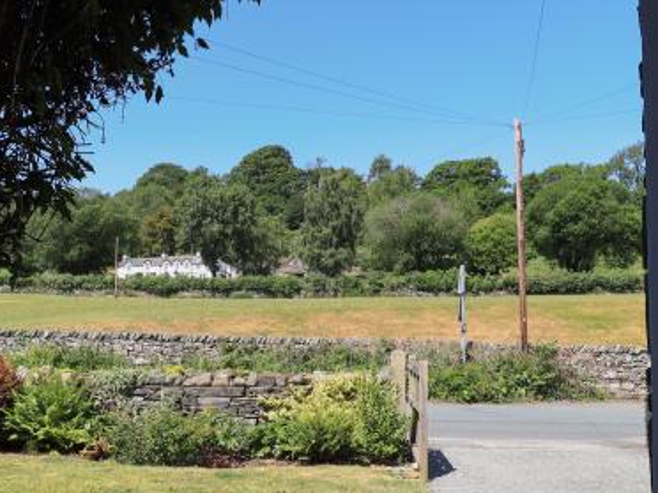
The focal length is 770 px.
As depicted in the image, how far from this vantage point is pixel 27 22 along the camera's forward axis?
2183mm

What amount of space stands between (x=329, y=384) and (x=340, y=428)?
0.98 meters

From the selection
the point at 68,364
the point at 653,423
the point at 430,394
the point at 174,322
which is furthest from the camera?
the point at 174,322

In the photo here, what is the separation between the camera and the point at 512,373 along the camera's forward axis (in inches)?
718

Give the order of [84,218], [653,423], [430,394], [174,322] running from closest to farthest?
[653,423]
[430,394]
[174,322]
[84,218]

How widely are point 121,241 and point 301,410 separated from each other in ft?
177

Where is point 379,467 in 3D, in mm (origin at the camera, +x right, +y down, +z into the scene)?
(617, 2719, 9354)

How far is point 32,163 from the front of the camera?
8.71 feet

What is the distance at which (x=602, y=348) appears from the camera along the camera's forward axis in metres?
19.3

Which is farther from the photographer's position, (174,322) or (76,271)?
(76,271)

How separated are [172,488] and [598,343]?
16.7 metres

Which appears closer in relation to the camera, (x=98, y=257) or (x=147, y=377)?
(x=147, y=377)

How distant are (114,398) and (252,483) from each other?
3.42 m

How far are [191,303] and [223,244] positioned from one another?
63.3 ft

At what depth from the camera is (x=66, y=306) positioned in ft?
126

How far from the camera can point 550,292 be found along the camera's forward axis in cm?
3856

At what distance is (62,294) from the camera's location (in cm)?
4603

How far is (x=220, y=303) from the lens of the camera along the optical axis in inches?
1463

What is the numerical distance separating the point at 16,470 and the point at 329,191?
49.0 m

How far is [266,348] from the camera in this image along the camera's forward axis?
20.0 m

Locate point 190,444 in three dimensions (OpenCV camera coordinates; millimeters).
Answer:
(-1734, 2478, 9552)

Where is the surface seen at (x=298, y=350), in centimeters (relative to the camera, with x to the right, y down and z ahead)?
(-79, 266, 1951)
